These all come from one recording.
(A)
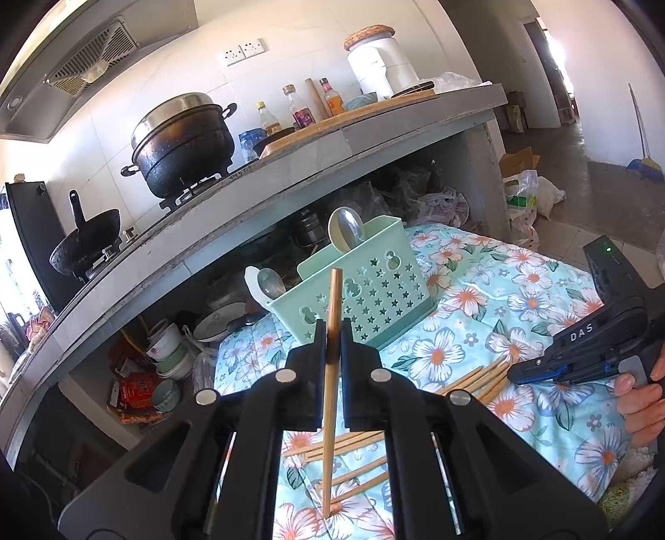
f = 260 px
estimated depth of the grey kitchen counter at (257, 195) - 15.7 inches
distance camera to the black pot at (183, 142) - 18.2 inches
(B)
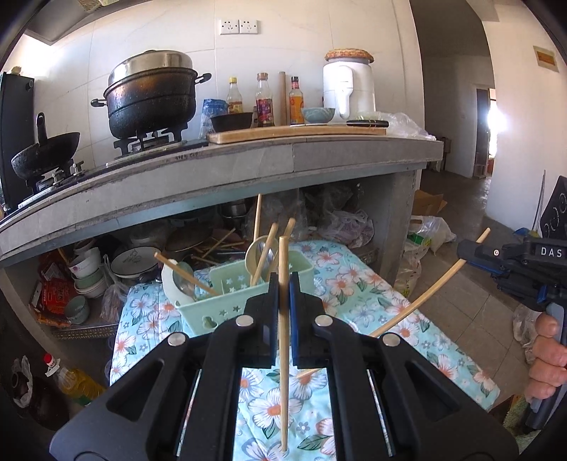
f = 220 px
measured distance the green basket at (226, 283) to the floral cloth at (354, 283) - 10.3 inches
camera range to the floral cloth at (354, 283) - 16.7 inches
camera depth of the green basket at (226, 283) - 11.9 inches
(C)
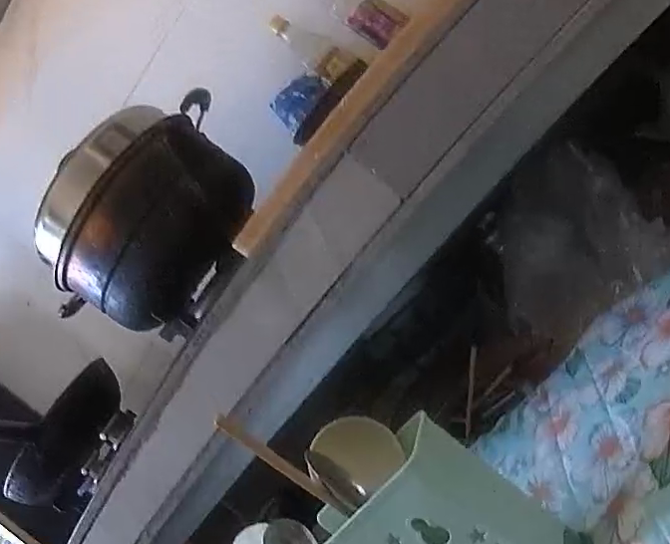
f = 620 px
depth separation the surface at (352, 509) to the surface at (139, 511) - 10.9 inches
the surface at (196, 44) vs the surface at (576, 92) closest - The surface at (576, 92)
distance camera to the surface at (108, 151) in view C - 27.9 inches
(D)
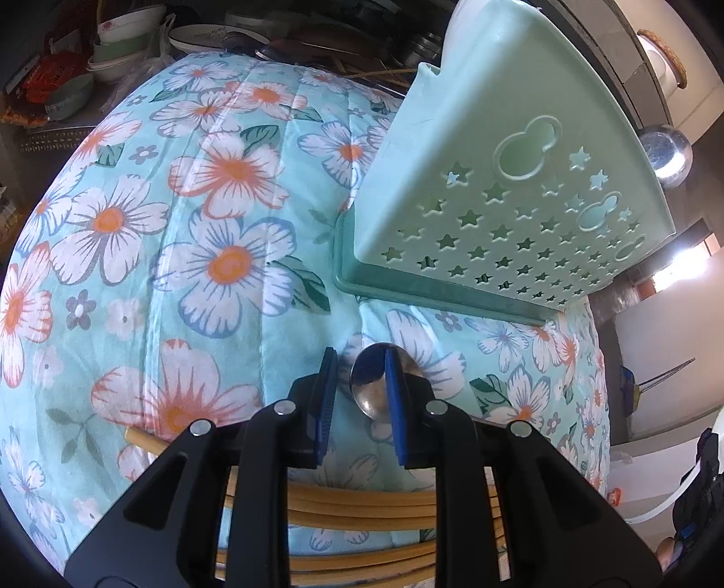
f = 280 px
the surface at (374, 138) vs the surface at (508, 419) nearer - The surface at (508, 419)
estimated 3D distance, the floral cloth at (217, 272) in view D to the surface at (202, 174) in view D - 2.3 inches
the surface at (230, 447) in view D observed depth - 2.5 inches
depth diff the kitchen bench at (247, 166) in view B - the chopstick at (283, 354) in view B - 10.3 inches
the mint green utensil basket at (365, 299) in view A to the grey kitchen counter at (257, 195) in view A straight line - 9.7 inches
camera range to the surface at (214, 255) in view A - 17.5 inches
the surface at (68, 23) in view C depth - 40.7 inches
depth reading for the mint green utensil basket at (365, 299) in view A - 11.9 inches
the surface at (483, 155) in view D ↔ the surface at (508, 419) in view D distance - 5.7 inches
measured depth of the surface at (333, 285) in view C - 19.1 inches
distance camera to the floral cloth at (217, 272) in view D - 4.3 inches
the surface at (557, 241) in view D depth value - 4.3 inches
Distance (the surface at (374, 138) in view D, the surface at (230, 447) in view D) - 8.6 inches
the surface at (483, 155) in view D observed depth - 2.9 inches
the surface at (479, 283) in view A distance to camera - 12.9 inches
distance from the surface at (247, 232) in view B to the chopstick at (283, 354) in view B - 22.2 inches
